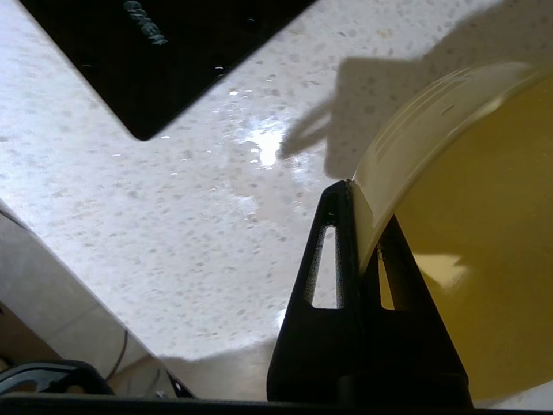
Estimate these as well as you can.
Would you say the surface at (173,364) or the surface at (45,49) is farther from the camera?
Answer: the surface at (173,364)
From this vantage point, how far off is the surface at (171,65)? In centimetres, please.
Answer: 18.9 centimeters
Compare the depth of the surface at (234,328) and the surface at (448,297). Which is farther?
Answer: the surface at (234,328)
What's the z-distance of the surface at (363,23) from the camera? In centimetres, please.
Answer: 16.8 centimeters
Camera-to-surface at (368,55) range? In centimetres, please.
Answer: 17.3 centimeters
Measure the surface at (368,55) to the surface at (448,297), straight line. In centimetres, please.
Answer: 11.4 centimeters
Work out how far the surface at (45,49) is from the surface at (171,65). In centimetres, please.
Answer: 6.9 centimeters
